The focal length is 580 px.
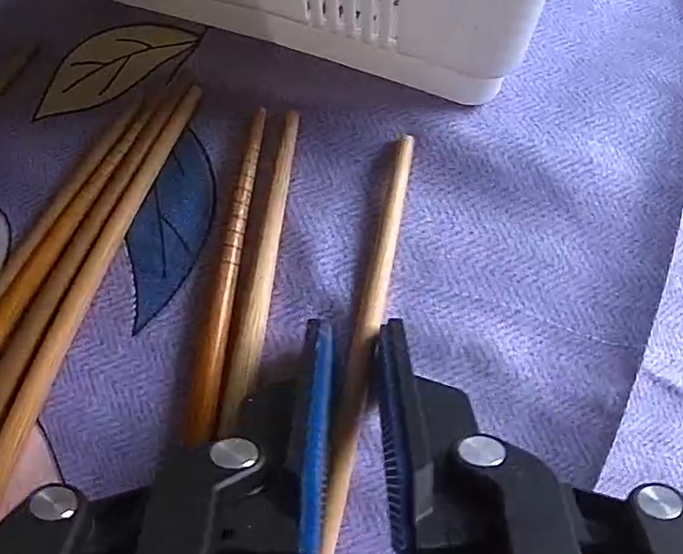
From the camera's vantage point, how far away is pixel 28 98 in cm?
15.3

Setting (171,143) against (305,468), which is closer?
(305,468)

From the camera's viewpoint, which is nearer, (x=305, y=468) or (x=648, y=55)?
(x=305, y=468)

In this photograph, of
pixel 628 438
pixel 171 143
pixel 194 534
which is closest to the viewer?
pixel 194 534

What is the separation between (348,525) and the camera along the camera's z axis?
0.119 m

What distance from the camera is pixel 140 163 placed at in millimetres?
143

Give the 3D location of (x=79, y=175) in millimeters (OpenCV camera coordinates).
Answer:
(-70, -26, 142)

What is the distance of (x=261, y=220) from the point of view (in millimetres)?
139

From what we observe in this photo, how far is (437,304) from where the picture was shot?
0.133 meters

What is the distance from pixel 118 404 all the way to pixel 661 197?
0.485 feet

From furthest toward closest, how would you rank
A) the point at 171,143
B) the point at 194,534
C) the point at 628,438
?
the point at 171,143 → the point at 628,438 → the point at 194,534

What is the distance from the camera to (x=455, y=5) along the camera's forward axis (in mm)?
110

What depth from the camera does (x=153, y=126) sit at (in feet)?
0.476

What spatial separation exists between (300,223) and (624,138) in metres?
0.092

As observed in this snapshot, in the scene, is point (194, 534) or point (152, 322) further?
point (152, 322)

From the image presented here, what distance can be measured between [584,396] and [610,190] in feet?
0.180

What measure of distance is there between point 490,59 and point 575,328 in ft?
0.218

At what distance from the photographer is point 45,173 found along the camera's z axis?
14.5 centimetres

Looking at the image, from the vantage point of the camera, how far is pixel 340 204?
141 millimetres

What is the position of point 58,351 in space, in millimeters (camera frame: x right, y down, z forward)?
(-68, 20, 129)

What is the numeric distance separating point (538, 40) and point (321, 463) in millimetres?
135

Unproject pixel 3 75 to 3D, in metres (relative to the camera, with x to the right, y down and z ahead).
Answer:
(-0.110, -0.061, 0.155)

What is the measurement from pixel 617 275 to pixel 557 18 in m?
0.084
